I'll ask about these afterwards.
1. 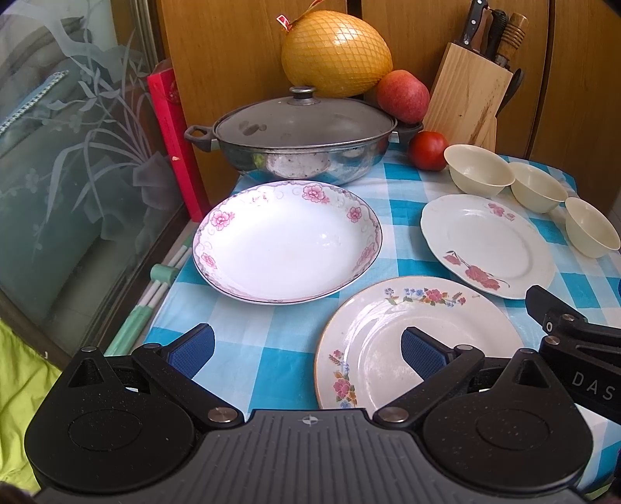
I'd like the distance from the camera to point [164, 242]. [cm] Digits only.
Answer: 76.5
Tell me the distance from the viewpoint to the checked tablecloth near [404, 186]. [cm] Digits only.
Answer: 39.3
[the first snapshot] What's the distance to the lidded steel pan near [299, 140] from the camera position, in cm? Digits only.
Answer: 31.1
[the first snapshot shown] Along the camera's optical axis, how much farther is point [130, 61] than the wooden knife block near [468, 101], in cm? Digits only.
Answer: 13.4
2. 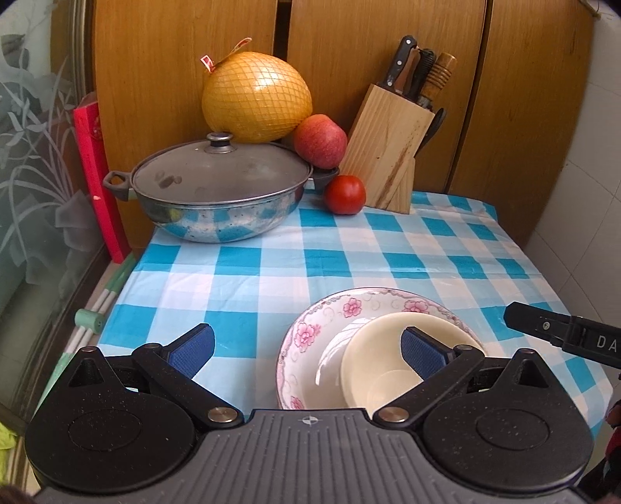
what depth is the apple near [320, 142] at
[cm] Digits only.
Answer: 38.5
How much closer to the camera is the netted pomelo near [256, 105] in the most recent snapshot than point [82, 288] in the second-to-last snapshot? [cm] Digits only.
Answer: 18.5
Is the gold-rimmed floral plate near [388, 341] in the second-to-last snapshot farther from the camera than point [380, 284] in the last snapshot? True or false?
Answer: false
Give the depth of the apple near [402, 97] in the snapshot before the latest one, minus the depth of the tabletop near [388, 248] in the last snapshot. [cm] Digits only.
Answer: -7.3
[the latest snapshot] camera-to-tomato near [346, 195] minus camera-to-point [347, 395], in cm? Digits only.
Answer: 28.5
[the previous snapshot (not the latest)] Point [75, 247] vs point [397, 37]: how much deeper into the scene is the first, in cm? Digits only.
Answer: 11.9
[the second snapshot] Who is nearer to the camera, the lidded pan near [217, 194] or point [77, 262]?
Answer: lidded pan near [217, 194]
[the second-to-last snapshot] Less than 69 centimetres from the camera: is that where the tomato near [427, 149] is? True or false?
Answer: true
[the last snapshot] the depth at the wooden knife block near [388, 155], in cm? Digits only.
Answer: 45.1
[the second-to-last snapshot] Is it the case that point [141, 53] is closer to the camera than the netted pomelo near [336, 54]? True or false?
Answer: false
